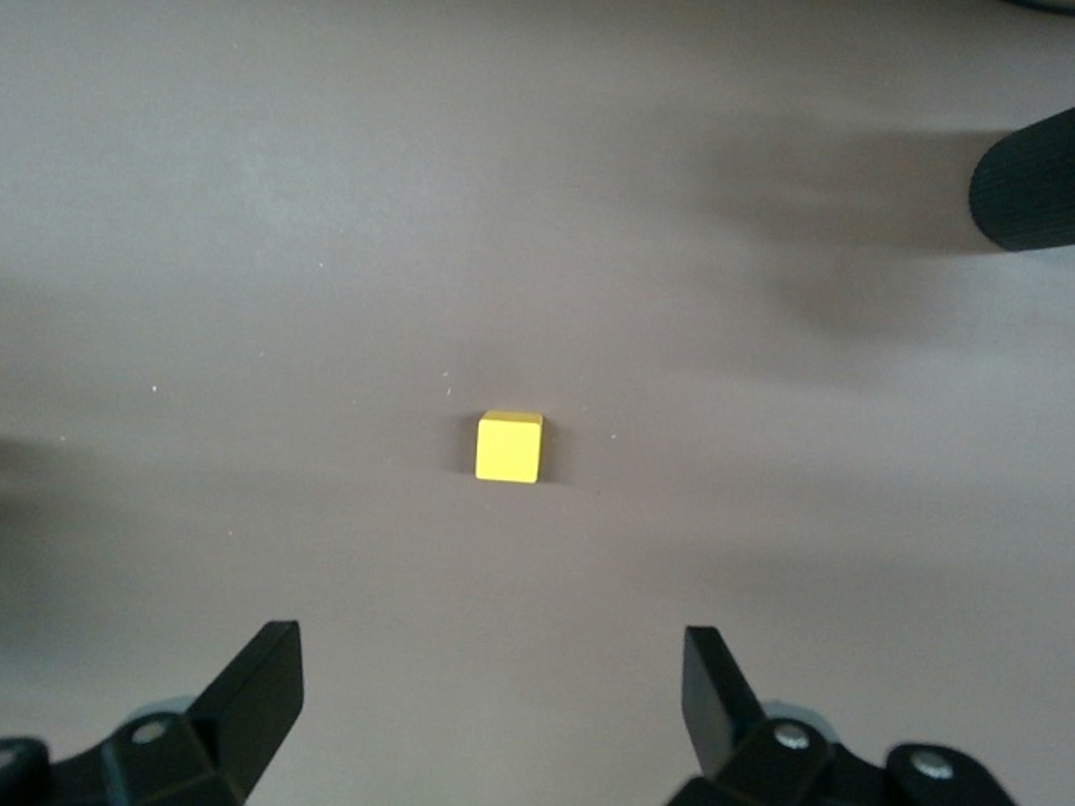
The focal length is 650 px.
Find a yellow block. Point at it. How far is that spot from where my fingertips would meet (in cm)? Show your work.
Where the fingertips would meet: at (498, 642), depth ≈ 16.4 cm
Yellow block: at (509, 435), depth ≈ 52.7 cm
Forward = object depth − fingertip depth = 52.7 − 16.4 = 36.3 cm
Right of the fingertips ≈ -1.5 cm
Down from the fingertips ≈ -3.5 cm
Straight-line distance = √(forward² + right² + down²) = √(36.3² + (-1.5)² + (-3.5)²) = 36.5 cm
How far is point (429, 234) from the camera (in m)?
0.55
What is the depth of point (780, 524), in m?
0.58
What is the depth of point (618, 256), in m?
0.55
